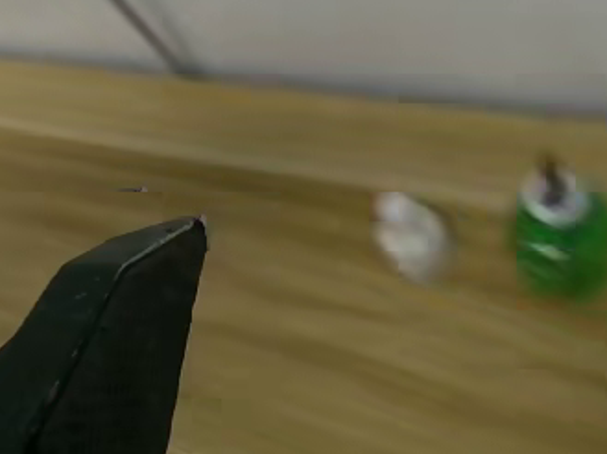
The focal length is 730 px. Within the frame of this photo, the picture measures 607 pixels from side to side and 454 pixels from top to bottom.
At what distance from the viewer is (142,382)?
3.19 inches

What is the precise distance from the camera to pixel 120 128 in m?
0.434

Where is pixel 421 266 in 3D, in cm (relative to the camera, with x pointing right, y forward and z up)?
(5.2, 31.7, -1.7)

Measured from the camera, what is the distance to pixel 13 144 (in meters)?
0.462

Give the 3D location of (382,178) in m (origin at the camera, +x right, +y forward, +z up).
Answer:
(0.039, 0.349, 0.024)

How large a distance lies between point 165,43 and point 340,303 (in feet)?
0.810

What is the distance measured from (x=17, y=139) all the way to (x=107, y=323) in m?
0.423

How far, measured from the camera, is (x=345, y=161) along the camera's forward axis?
364mm

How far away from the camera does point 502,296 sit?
297 mm

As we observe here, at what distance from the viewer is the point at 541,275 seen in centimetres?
29.3

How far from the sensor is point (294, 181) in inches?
14.53

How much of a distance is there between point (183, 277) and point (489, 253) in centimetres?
23.4

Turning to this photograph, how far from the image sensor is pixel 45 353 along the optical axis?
70 mm

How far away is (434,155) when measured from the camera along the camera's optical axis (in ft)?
1.130

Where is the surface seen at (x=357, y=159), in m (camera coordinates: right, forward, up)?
(0.027, 0.362, 0.034)
